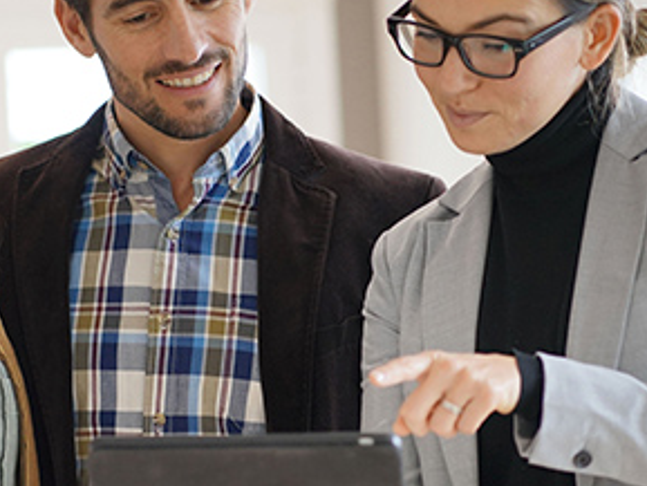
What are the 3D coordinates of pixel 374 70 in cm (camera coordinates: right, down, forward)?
(16, -53, 490)

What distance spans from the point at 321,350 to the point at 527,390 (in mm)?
545

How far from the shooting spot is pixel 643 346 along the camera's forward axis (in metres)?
1.42

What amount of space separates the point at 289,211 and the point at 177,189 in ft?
0.51

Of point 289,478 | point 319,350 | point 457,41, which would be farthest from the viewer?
point 319,350

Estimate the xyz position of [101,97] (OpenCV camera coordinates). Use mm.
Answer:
(-658, -433, 4649)

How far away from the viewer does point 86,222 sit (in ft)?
6.33

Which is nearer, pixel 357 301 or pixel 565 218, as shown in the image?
pixel 565 218

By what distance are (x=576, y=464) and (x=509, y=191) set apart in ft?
1.17

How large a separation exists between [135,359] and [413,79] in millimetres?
2886

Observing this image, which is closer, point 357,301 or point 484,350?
point 484,350

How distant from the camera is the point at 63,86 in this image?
4.64 metres

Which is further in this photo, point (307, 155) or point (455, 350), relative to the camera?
point (307, 155)

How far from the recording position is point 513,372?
1.29 m

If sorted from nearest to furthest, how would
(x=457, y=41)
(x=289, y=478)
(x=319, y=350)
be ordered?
(x=289, y=478)
(x=457, y=41)
(x=319, y=350)

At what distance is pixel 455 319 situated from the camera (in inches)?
60.9

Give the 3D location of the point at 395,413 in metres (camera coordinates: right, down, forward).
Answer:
(0.07, 0.17, 1.58)

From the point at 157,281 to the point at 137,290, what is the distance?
31 mm

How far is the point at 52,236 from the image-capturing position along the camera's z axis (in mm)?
1899

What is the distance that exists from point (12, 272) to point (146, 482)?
0.68 metres

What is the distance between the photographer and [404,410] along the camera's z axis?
1261mm

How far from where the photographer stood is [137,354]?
1.84 meters

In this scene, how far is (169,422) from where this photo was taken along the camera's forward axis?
1.81 m
